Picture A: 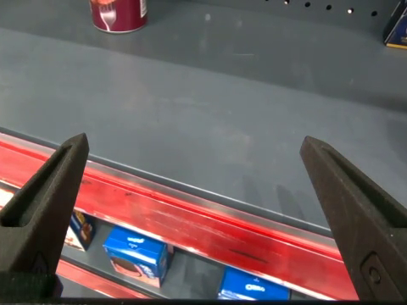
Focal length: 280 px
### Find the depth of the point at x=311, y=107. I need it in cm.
roughly 23.6 cm

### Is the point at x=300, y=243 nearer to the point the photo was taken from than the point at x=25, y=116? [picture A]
yes

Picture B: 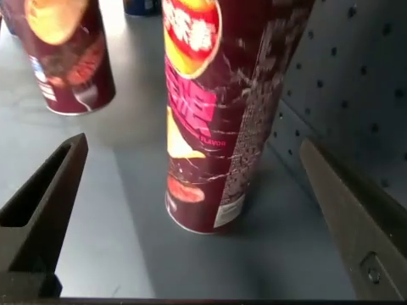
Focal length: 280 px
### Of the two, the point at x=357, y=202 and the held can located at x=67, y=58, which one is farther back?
the held can located at x=67, y=58

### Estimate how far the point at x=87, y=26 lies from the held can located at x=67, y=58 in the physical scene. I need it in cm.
roughly 2.8 cm

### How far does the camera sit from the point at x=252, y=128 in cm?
roughly 14.5 cm

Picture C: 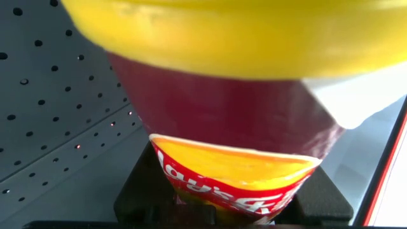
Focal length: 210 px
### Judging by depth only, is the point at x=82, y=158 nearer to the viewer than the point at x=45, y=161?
no

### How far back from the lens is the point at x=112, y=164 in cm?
roughly 28.7 cm

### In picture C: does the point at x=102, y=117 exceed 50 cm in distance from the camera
no

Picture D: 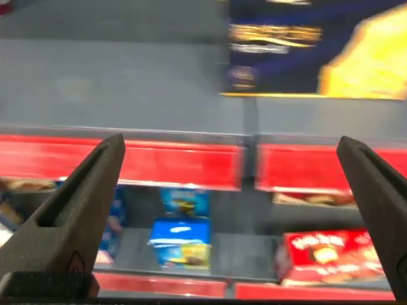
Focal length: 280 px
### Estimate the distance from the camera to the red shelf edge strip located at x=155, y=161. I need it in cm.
roughly 22.9 cm

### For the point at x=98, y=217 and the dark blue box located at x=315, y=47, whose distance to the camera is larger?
the dark blue box located at x=315, y=47

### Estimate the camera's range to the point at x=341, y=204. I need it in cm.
roughly 59.9 cm

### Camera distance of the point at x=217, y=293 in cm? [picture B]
roughly 21.2 cm

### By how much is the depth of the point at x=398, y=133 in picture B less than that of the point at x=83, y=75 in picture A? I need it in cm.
7.5 cm

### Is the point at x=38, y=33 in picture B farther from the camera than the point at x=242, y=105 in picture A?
no

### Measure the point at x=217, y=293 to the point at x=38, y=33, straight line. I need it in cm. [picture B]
roughly 22.7 cm

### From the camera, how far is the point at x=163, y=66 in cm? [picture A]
roughly 26.0 cm

